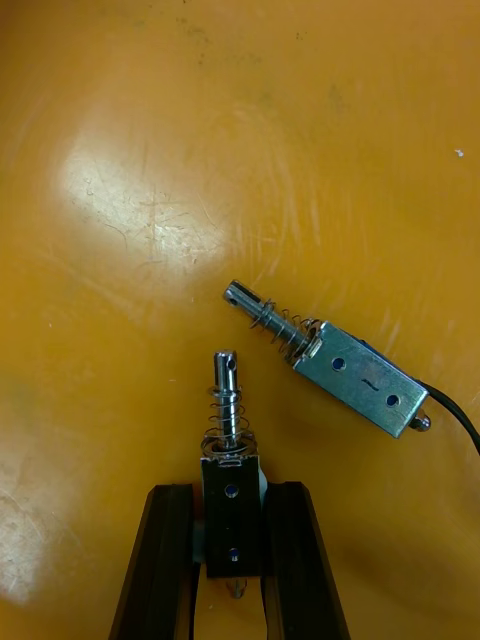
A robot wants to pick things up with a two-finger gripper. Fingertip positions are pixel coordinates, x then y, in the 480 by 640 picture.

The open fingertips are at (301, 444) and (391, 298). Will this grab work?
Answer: Yes

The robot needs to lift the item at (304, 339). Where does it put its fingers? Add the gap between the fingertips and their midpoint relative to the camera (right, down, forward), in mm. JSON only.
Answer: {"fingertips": [[270, 408], [351, 286]], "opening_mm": 37, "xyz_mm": [20, 9, 99]}

